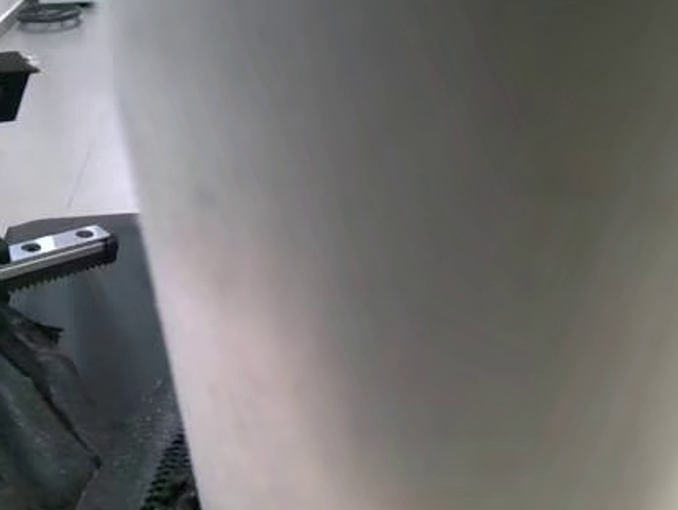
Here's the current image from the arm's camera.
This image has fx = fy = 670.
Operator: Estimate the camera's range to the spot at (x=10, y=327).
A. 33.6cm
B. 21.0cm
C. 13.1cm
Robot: B
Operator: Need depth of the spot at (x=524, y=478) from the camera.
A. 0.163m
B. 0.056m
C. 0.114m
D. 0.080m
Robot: B
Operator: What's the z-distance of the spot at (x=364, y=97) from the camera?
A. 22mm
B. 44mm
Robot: B
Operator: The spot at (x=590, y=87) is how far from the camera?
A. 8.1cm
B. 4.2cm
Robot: B
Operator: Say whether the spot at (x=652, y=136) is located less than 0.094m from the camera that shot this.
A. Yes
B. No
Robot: A
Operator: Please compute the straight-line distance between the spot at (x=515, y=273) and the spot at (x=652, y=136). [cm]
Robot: 1.3cm
